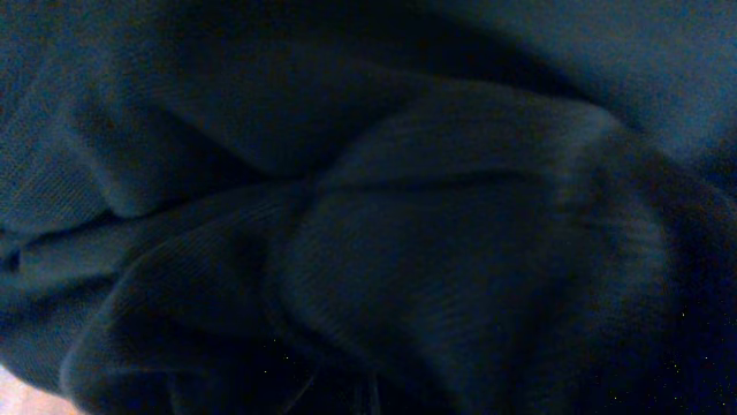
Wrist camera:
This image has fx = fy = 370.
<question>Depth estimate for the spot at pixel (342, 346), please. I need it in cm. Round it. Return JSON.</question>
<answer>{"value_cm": 7}</answer>
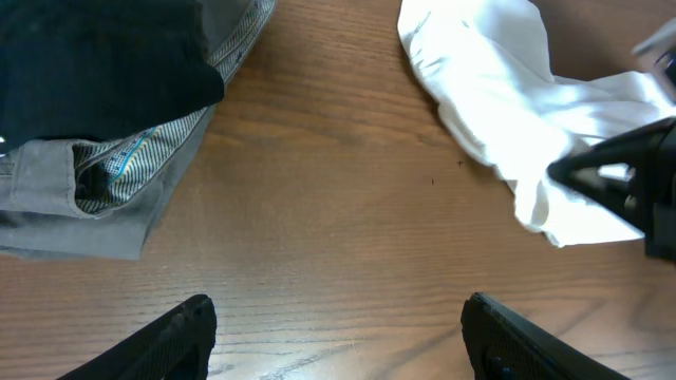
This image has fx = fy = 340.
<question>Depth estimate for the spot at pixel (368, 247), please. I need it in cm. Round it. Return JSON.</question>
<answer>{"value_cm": 32}</answer>
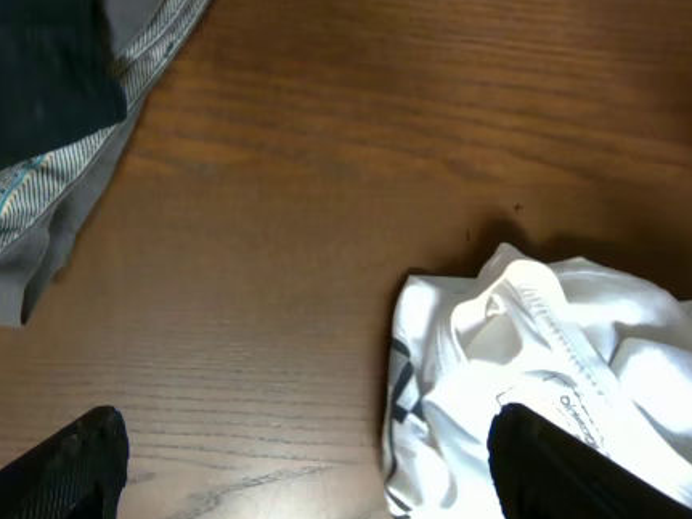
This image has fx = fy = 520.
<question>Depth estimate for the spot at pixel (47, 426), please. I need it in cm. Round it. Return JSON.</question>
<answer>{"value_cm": 30}</answer>
